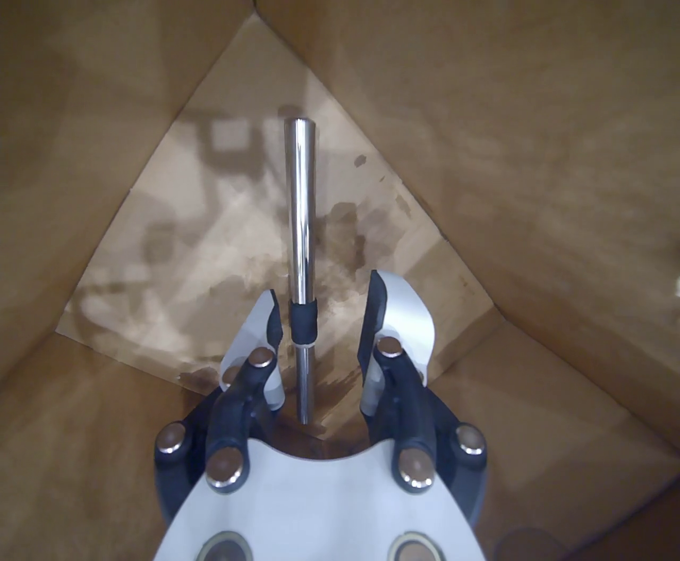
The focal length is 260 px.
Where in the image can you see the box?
(532, 158)

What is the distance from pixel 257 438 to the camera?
7.2 cm

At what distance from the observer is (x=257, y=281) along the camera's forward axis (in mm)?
172

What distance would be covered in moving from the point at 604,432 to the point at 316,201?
235 mm

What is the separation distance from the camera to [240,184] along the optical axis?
0.144 m

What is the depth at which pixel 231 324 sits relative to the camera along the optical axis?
0.182m

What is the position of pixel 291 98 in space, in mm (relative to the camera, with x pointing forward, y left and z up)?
(130, 21, 97)

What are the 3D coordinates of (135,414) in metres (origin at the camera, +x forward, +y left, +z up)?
(0.152, 0.118, -0.079)

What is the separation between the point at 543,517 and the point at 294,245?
22.9cm

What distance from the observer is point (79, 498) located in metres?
0.105

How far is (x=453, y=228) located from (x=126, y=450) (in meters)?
0.227

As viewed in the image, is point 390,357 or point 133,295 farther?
point 133,295

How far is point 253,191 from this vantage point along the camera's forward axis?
0.147 meters

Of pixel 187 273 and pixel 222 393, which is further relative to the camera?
pixel 187 273

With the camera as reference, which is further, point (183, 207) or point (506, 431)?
point (506, 431)

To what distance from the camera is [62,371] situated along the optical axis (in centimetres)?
13.9

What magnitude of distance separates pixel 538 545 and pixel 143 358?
0.934 ft

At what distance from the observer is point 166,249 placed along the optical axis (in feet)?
0.498
